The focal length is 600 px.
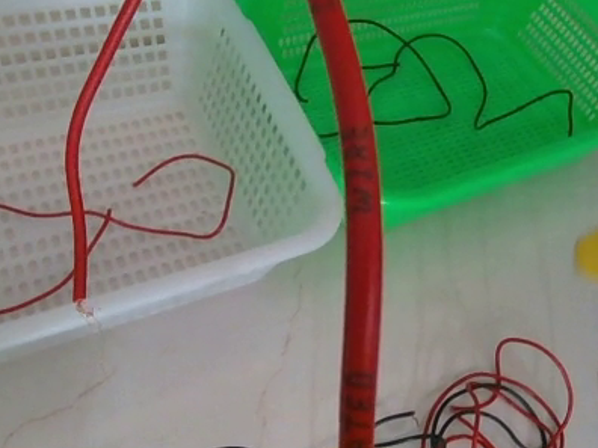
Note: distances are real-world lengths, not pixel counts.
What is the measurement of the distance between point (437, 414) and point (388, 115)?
29.0cm

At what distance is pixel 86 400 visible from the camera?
39.4 centimetres

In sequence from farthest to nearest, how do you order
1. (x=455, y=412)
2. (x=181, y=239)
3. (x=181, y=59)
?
(x=181, y=59) → (x=181, y=239) → (x=455, y=412)

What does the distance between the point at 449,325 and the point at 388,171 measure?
0.153 metres

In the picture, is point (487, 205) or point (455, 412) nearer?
point (455, 412)

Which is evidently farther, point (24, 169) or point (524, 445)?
point (24, 169)

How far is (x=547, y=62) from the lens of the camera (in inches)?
25.01

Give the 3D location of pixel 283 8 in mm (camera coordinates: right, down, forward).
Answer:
(-13, -191, 543)

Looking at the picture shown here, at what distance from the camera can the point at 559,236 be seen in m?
0.529

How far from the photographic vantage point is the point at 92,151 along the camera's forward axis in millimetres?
498

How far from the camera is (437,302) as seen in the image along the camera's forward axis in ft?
1.551

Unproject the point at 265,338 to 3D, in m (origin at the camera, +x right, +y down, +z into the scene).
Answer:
(-0.024, 0.084, 0.435)

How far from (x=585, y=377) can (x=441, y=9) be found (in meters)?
0.404

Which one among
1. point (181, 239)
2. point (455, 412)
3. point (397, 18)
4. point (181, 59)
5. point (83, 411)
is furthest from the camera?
point (397, 18)

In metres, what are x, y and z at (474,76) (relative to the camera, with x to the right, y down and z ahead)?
(0.186, -0.156, 0.625)

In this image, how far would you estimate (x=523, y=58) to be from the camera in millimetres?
651

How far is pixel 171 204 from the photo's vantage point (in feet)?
1.574

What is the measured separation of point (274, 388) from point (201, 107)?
246mm

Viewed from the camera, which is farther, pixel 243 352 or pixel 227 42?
pixel 227 42

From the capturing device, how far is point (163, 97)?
53.2 cm

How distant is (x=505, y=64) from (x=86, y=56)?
423mm

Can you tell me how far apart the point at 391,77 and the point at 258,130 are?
0.215 meters

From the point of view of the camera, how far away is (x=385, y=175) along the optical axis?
53.2cm
